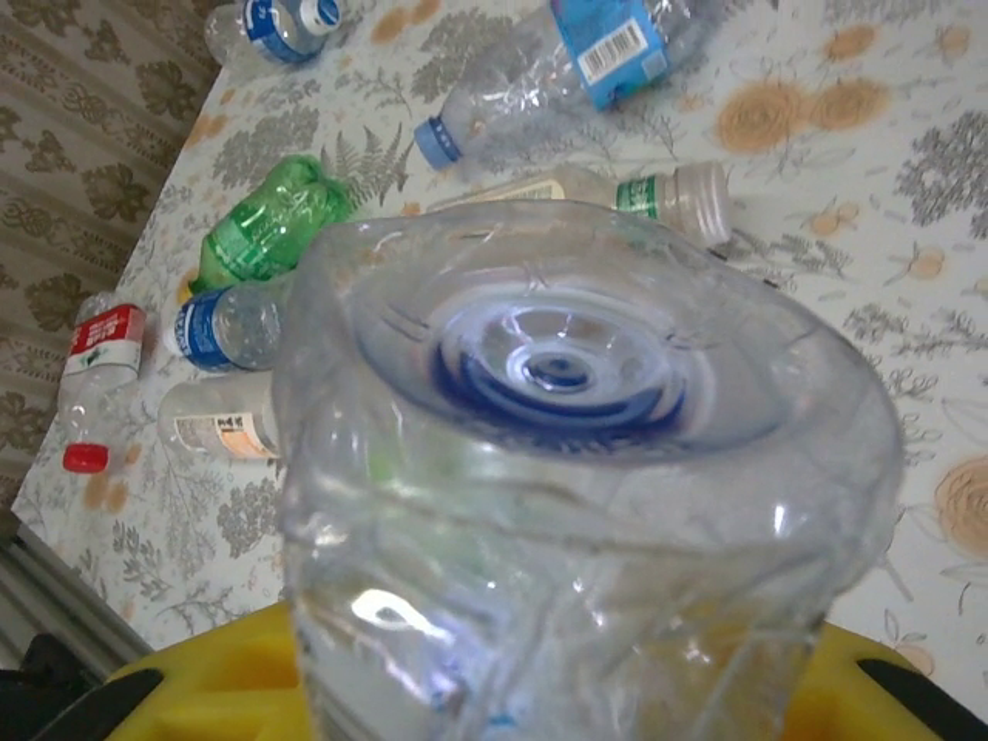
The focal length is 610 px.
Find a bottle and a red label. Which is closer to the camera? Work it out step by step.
Bottle: pixel (221, 417), depth ≈ 38.9 cm
Red label: pixel (121, 323), depth ≈ 54.9 cm
Depths: 38.9 < 54.9
Answer: bottle
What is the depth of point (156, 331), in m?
0.578
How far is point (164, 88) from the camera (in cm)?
71.9
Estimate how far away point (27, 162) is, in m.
0.624
